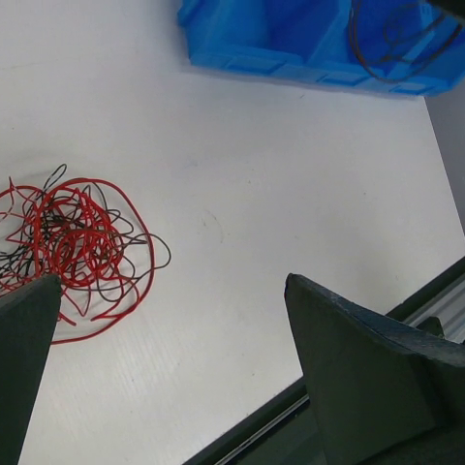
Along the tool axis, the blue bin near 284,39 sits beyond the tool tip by 41.9 centimeters.
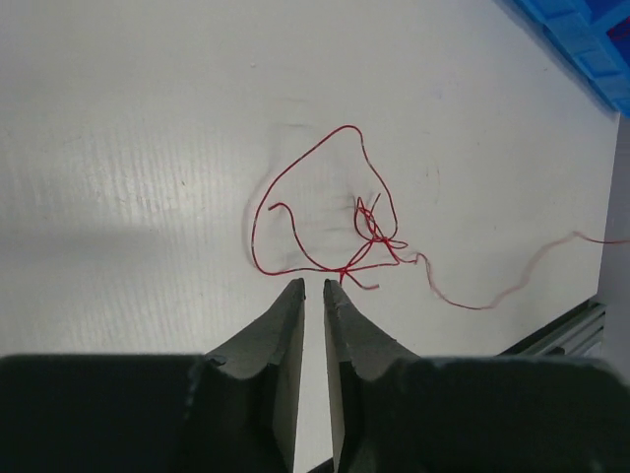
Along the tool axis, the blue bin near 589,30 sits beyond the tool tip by 32.2 centimeters.
